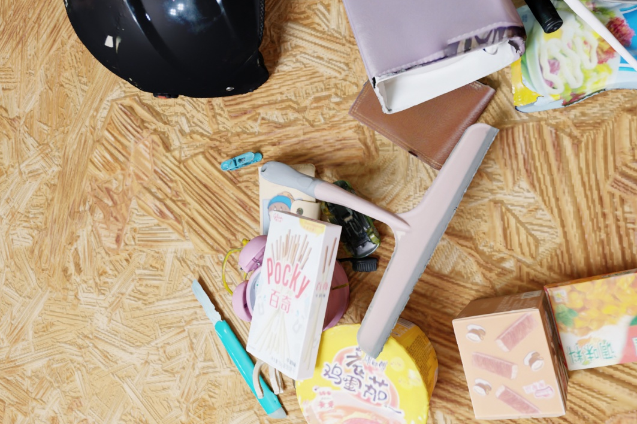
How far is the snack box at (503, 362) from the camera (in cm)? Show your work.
Edges: (497, 297), (526, 418)
True size: about 11.9 cm
Size in pixels = sqrt((526 - 497)^2 + (418 - 297)^2) = 124 px
Focal length: about 550 px
Depth = focal length * true size / size in pixels = 550 * 11.9 / 124 = 52.8 cm
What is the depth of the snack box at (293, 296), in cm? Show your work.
Edges: (308, 219), (279, 371)
True size: about 15.9 cm
Size in pixels = sqrt((308 - 279)^2 + (371 - 219)^2) = 155 px
Depth = focal length * true size / size in pixels = 550 * 15.9 / 155 = 56.4 cm
